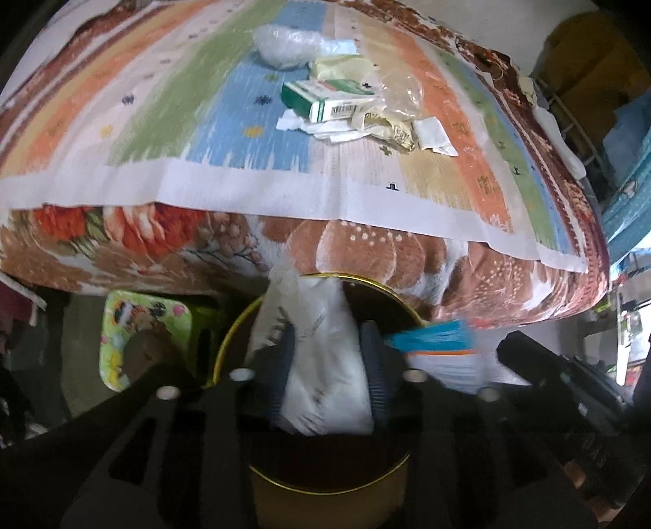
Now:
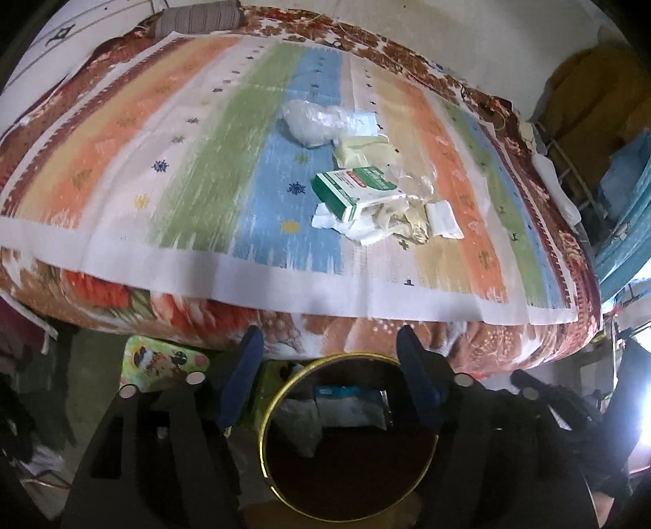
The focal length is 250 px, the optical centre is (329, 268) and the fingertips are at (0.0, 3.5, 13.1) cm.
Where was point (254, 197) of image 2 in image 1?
[216, 109]
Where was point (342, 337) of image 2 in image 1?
[311, 248]
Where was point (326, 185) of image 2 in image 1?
[292, 90]
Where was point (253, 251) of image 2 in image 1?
[209, 154]
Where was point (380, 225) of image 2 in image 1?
[356, 128]
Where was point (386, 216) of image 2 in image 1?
[360, 115]
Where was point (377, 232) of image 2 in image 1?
[351, 133]
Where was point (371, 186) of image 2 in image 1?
[344, 90]
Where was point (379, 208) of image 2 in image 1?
[353, 110]
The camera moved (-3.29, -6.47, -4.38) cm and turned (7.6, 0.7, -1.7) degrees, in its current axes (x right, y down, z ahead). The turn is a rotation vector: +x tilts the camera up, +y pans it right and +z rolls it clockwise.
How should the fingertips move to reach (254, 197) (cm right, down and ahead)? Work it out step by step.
Match in image 1: (216, 109)
Lens distortion: too large to triangulate
Estimated depth ≈ 27.8 cm
Right of the camera ≈ -8.9 cm
Down from the camera ≈ -8.5 cm
From the fingertips = (right, down, depth) - fingertips = (-8.9, -8.5, 27.8) - (0.0, 3.5, 13.1) = (-8.9, -12.0, 14.7) cm
Would the fingertips close on that exact spot? no
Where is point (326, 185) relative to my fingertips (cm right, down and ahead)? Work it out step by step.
Match in image 1: (292, 90)
Lens distortion: too large to triangulate
Estimated depth ≈ 28.4 cm
Right of the camera ≈ -0.4 cm
Down from the camera ≈ -9.8 cm
From the fingertips = (right, down, depth) - fingertips = (-0.4, -9.8, 28.4) - (0.0, 3.5, 13.1) = (-0.4, -13.3, 15.3) cm
Would the fingertips close on that exact spot? no
